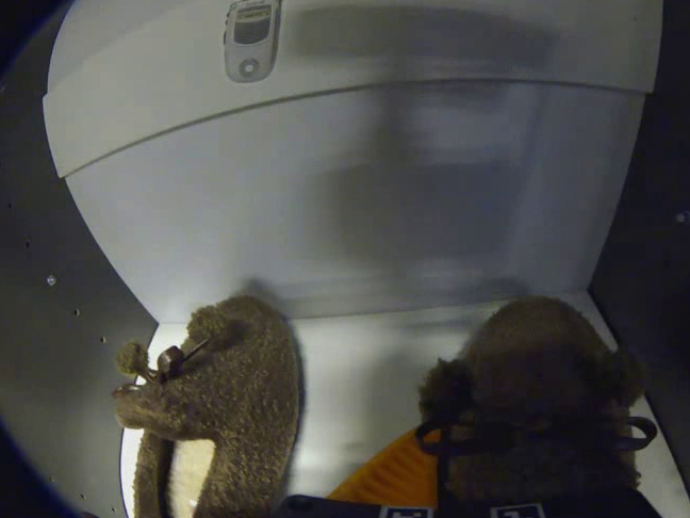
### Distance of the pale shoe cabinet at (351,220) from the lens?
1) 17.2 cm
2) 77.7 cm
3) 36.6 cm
1) 17.2 cm

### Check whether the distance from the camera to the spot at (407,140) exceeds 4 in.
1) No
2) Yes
2) Yes

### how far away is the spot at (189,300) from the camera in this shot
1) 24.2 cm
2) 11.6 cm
1) 24.2 cm

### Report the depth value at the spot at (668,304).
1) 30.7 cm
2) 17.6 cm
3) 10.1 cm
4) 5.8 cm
3) 10.1 cm

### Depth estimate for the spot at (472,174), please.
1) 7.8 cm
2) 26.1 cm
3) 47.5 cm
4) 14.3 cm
4) 14.3 cm

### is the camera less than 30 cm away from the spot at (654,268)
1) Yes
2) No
1) Yes

